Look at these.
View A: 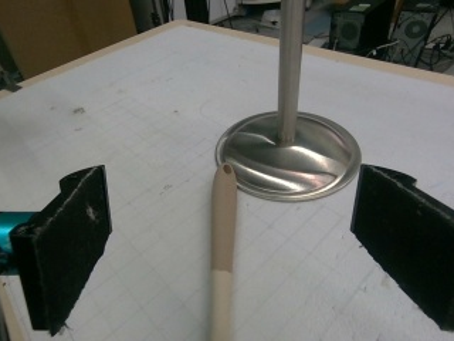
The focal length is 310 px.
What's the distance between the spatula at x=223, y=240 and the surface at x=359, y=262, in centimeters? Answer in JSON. {"value_cm": 10.1}
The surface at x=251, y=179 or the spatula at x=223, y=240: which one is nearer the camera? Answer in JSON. {"value": "spatula at x=223, y=240"}
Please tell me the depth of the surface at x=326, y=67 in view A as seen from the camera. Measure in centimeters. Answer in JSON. {"value_cm": 47.4}
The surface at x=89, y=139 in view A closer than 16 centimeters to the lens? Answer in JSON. {"value": false}
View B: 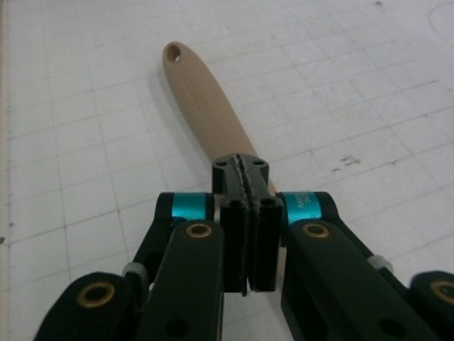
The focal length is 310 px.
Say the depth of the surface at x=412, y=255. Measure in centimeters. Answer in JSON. {"value_cm": 13.1}
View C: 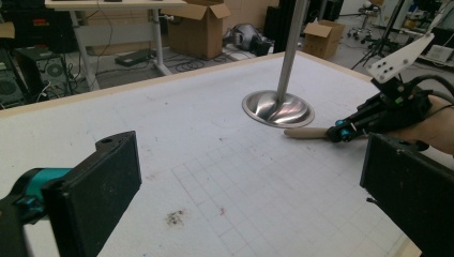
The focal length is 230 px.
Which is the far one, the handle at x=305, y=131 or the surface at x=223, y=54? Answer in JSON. {"value": "surface at x=223, y=54"}
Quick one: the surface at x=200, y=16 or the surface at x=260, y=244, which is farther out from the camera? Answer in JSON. {"value": "surface at x=200, y=16"}
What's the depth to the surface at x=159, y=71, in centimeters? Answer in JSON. {"value_cm": 200.4}
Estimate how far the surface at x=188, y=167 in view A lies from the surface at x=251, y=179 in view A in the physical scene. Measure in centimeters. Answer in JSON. {"value_cm": 7.2}
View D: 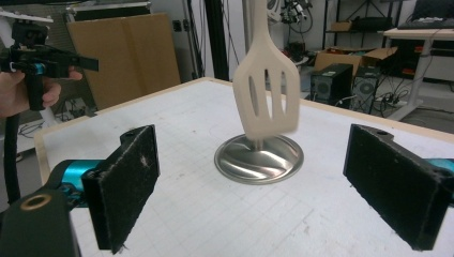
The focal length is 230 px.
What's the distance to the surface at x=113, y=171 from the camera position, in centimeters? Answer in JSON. {"value_cm": 6.8}
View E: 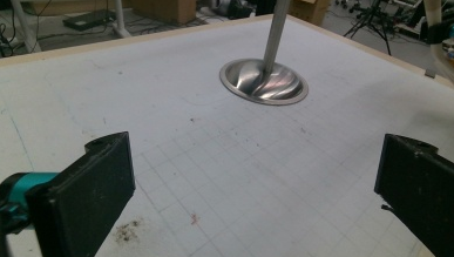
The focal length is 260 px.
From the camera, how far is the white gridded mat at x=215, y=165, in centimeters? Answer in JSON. {"value_cm": 27.4}
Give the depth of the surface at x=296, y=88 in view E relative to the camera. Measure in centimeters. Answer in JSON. {"value_cm": 41.4}
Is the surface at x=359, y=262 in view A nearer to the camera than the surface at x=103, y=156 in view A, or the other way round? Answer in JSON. {"value": "surface at x=359, y=262 in view A"}
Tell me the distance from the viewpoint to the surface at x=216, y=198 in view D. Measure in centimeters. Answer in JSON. {"value_cm": 31.7}
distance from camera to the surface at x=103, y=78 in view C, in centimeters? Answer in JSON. {"value_cm": 189.7}
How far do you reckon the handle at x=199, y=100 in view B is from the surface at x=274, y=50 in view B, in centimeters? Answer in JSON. {"value_cm": 7.8}
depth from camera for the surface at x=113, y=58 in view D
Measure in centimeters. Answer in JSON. {"value_cm": 186.3}
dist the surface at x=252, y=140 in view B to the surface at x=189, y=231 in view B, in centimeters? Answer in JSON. {"value_cm": 10.2}
